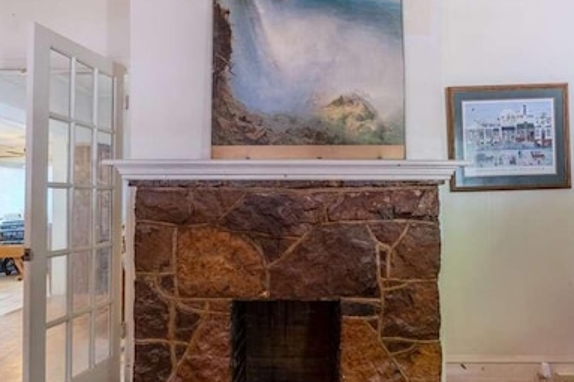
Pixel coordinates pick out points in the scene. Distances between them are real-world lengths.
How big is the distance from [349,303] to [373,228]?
370 mm

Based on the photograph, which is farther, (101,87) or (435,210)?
(101,87)

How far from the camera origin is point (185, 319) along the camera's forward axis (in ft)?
6.80

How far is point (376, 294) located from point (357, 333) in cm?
21

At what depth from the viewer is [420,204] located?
209cm

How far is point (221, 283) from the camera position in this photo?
81.9 inches

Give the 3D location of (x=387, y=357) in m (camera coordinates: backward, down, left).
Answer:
(-2.06, 0.79, -0.47)

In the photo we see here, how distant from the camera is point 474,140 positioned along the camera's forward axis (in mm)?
2723

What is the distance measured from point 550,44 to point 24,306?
3.18 m

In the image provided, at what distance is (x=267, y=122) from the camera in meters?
2.23

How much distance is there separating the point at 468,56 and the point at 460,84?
0.18 metres

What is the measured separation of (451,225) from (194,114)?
5.33 feet

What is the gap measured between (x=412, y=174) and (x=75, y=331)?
188cm

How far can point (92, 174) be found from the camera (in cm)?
248

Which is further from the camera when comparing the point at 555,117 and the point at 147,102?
the point at 555,117

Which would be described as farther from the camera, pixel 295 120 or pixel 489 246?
pixel 489 246

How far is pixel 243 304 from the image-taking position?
7.68 ft

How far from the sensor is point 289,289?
6.80 ft

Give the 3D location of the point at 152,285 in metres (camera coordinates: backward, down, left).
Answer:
(-2.09, 0.45, 0.63)

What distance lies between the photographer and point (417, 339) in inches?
81.1

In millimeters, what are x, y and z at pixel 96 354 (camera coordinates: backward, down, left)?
(-2464, 917, 1062)
